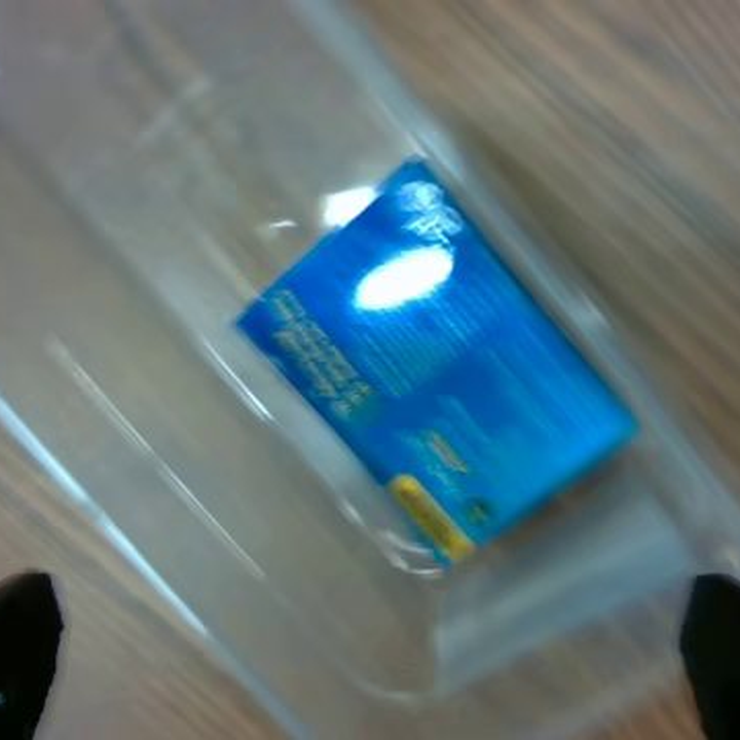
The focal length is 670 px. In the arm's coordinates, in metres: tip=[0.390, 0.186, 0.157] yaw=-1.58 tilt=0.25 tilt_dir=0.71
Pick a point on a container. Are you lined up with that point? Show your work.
Container: at (77, 163)
Where the gripper would land: (429, 381)
Error right in the image ≈ -0.144 m
Error up in the image ≈ 0.072 m
Image right, in the arm's axes = (cos(yaw), sin(yaw)) = (cos(-1.58), sin(-1.58)) = (-0.009, -1.000)
Image up, in the arm's axes = (-sin(yaw), cos(yaw)) = (1.000, -0.009)
Move = error right × image right + error up × image up = -0.144 × (-0.009, -1.000) + 0.072 × (1.000, -0.009) = (0.073, 0.143) m
Goal = tip + move = (0.390, 0.186) + (0.073, 0.143) = (0.463, 0.329) m
Distance to move = √(0.073² + 0.143²) = 0.161 m
Lined up (within 0.02 m)? 0.161 ≥ 0.02, so no
